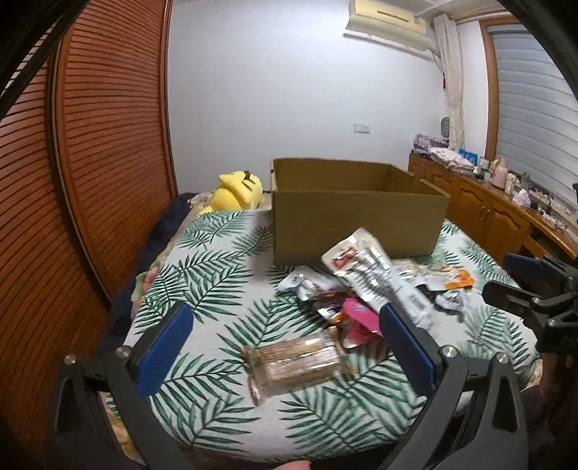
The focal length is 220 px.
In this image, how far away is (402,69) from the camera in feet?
5.068

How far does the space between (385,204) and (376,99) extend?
2106 mm

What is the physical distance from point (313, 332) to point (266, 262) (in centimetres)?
15.0

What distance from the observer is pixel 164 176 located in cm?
101.2

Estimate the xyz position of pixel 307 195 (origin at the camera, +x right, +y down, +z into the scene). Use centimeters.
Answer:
(2.7, -5.9, 28.7)

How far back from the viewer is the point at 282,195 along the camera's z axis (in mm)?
285

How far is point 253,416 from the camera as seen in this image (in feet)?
0.494

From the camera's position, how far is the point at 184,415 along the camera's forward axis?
0.463ft

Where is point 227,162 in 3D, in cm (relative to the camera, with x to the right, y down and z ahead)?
(-58.1, -75.8, 202.6)

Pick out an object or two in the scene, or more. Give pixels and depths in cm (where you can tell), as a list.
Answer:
- open cardboard box (358,224): 31.8 cm
- clear biscuit pack (300,362)
- pink packet (361,315): 21.6 cm
- red label (345,258): 26.4 cm
- yellow plush toy (238,192): 97.8 cm
- wooden sideboard (506,217)

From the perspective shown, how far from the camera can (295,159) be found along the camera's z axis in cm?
48.7

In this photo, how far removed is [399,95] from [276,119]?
1310mm

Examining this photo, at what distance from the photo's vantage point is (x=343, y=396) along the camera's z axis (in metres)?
0.168

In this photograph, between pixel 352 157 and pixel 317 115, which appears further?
pixel 352 157

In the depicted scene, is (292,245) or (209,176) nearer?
(292,245)

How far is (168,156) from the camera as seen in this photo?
101.4 cm

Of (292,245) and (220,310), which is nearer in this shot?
(220,310)

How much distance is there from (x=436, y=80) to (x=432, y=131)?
64.5cm
